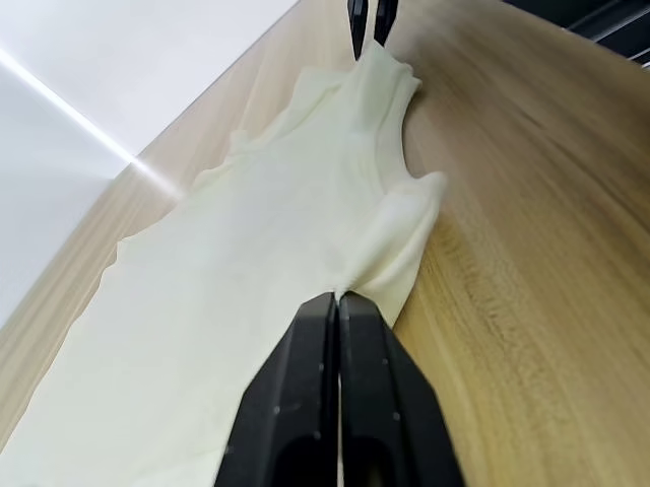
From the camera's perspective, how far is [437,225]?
0.14 meters

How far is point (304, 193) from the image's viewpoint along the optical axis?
0.21 meters

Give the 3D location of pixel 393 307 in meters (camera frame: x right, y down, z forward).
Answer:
(0.026, 0.018, 0.124)

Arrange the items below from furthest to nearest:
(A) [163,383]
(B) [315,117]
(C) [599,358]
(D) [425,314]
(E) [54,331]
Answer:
(E) [54,331], (B) [315,117], (A) [163,383], (D) [425,314], (C) [599,358]

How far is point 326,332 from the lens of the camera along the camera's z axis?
0.07 m

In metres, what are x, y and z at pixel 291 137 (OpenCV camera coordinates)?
(-0.033, -0.114, 0.276)

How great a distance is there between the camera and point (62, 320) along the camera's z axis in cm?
39.8

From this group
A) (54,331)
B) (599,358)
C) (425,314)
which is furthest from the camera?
(54,331)

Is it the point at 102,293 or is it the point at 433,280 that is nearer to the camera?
the point at 433,280

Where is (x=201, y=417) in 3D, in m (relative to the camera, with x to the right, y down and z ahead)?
(-0.062, 0.075, 0.151)

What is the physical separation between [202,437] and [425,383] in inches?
4.92

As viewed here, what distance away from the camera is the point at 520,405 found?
0.10 meters

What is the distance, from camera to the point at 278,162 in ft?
0.88

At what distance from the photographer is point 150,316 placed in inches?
9.30

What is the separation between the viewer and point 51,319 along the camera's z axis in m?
0.43

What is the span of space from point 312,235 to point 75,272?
48.8 centimetres

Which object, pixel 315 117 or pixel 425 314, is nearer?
pixel 425 314

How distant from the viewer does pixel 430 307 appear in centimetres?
13.2

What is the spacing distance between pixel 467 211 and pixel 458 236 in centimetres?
1.5

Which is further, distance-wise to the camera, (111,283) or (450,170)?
(111,283)

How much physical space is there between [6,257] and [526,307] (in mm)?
879

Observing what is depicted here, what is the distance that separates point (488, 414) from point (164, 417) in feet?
0.52

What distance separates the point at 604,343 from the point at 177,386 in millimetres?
195
